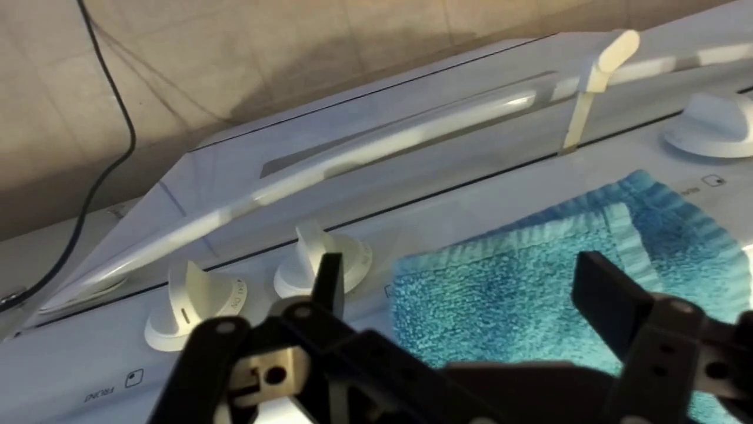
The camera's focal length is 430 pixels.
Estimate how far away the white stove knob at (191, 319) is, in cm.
23.8
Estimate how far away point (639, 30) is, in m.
1.096
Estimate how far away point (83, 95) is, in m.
0.991
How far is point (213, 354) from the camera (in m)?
0.095
